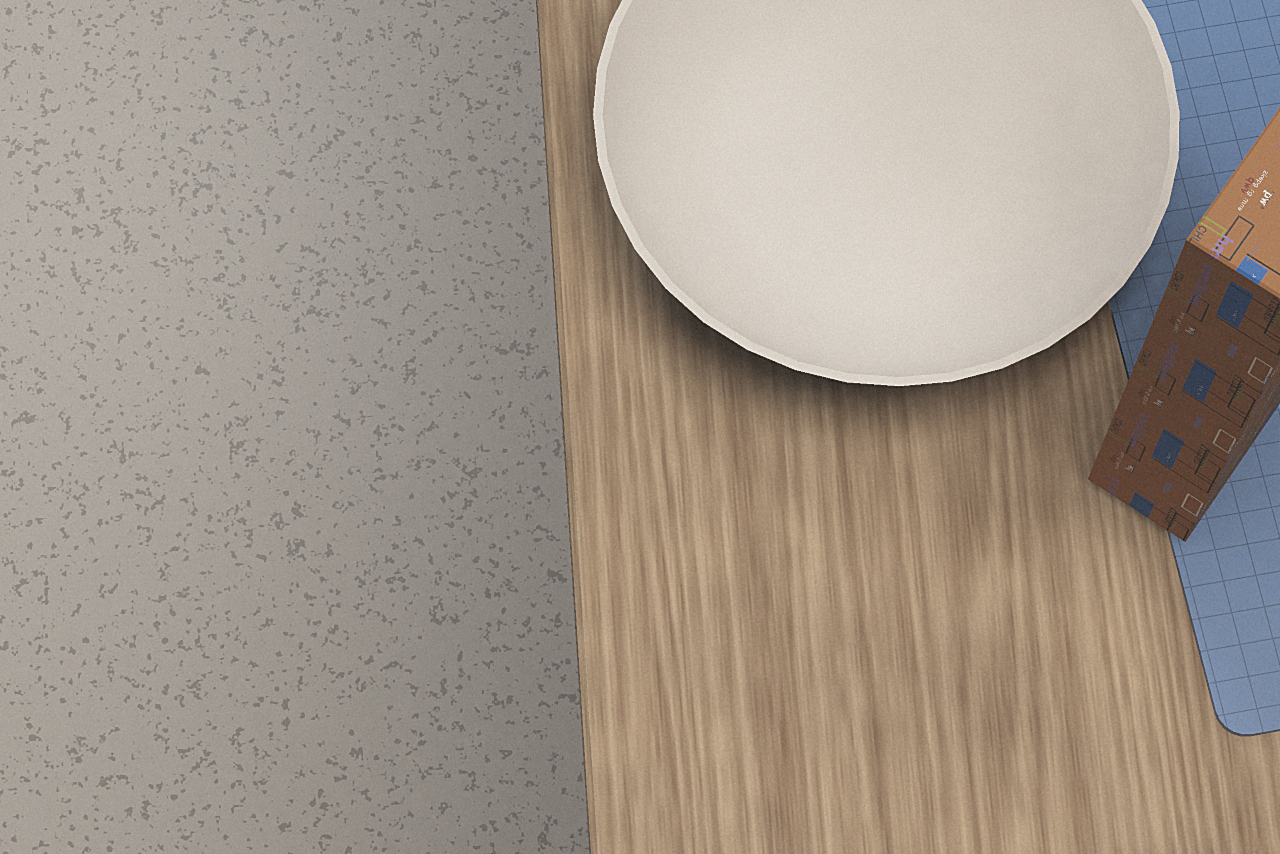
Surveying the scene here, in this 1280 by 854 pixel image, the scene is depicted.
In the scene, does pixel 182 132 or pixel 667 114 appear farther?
pixel 182 132

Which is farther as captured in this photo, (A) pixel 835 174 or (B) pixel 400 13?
(B) pixel 400 13

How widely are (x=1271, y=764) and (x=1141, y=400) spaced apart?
0.13 metres

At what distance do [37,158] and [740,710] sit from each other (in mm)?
886

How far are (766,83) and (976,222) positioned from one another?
0.08m

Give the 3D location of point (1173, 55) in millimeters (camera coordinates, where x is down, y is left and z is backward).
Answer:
(-124, -178, -1156)

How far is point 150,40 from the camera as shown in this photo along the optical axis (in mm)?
1880

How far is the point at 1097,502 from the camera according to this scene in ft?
3.61

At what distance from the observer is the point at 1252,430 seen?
1053mm

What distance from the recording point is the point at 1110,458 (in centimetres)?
107.6

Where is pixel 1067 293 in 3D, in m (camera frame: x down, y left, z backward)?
(-0.042, -0.136, -1.098)

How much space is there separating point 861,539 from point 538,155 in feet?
2.61

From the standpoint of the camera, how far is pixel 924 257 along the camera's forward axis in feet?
3.69

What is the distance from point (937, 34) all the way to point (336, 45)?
779mm

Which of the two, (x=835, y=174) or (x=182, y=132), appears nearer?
(x=835, y=174)

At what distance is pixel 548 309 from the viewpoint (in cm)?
182.8

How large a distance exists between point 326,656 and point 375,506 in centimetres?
8.4

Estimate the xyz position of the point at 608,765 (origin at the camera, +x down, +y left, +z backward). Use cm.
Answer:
(10.4, 1.0, -106.7)

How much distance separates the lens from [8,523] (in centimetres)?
177.9

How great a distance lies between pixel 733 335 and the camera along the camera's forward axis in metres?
1.07

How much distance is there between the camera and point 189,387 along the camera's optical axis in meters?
1.81
